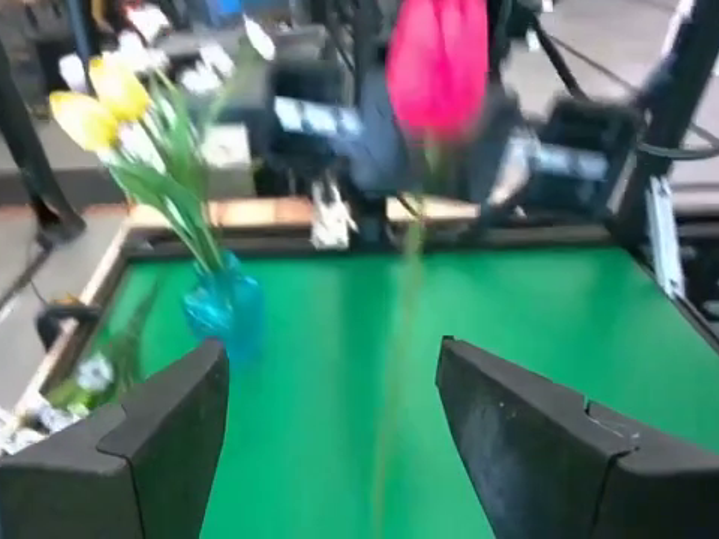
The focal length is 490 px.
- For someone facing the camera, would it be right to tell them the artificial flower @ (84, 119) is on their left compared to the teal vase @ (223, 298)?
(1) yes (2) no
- (2) no
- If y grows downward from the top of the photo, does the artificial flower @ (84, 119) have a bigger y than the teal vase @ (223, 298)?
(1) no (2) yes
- (1) no
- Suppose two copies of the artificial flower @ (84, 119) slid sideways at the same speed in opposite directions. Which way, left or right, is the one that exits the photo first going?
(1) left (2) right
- (1) left
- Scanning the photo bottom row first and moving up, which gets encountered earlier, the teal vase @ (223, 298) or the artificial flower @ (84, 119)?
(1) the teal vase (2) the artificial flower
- (1) the teal vase
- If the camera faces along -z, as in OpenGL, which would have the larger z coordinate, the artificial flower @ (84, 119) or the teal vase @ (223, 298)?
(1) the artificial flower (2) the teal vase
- (1) the artificial flower
